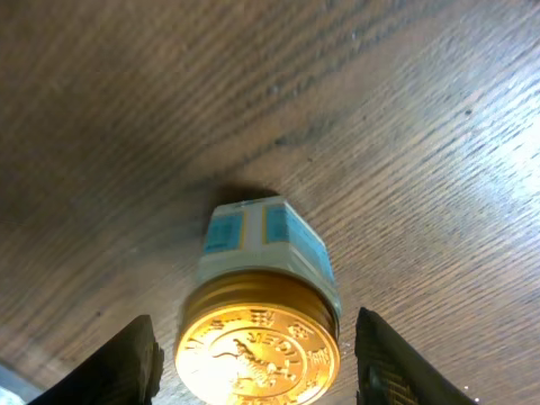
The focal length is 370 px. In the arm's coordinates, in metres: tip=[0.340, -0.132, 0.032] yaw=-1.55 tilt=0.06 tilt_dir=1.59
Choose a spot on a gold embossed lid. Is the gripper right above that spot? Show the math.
Gold embossed lid: pixel (258, 352)
Spot straight below the gripper: (240, 335)
Offset right in the image ≈ 0.005 m
Offset up in the image ≈ 0.000 m
Image right, in the arm's axes = (cos(yaw), sin(yaw)) = (cos(-1.55), sin(-1.55)) = (0.021, -1.000)
Image up, in the arm's axes = (-sin(yaw), cos(yaw)) = (1.000, 0.021)
Move = offset right · image right + offset up · image up = 0.005 · (0.021, -1.000) + 0.000 · (1.000, 0.021) = (0.000, -0.005) m
Goal = tip + move = (0.340, -0.132) + (0.000, -0.005) = (0.340, -0.137) m
Distance to move = √(0.000² + (-0.005)²) = 0.005 m
Lined up (within 0.02 m)? 0.005 < 0.02, so yes
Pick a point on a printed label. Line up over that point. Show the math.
Printed label: pixel (225, 225)
Spot straight below the gripper: (240, 335)
Offset right in the image ≈ -0.007 m
Offset up in the image ≈ 0.016 m
Image right, in the arm's axes = (cos(yaw), sin(yaw)) = (cos(-1.55), sin(-1.55)) = (0.021, -1.000)
Image up, in the arm's axes = (-sin(yaw), cos(yaw)) = (1.000, 0.021)
Move = offset right · image right + offset up · image up = -0.007 · (0.021, -1.000) + 0.016 · (1.000, 0.021) = (0.016, 0.007) m
Goal = tip + move = (0.340, -0.132) + (0.016, 0.007) = (0.356, -0.125) m
Distance to move = √(0.016² + 0.007²) = 0.017 m
Already lined up (within 0.02 m)? 0.017 < 0.02, so yes
